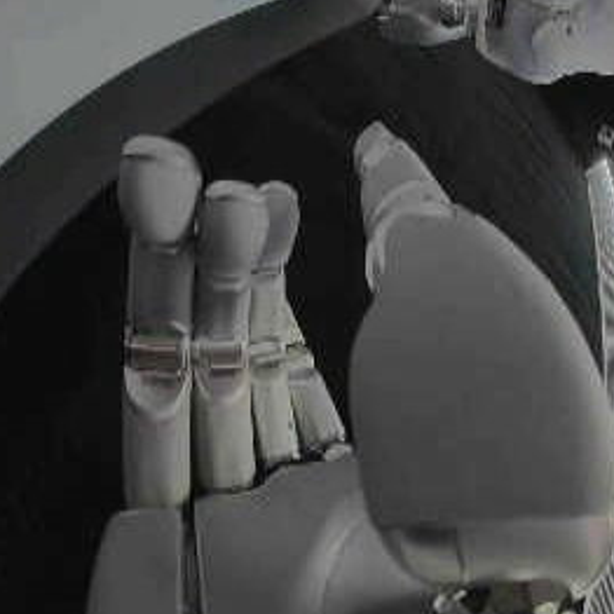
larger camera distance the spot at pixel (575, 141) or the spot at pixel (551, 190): spot at pixel (575, 141)
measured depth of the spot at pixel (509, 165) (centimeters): 123.7
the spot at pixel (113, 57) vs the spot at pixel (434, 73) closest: spot at pixel (113, 57)
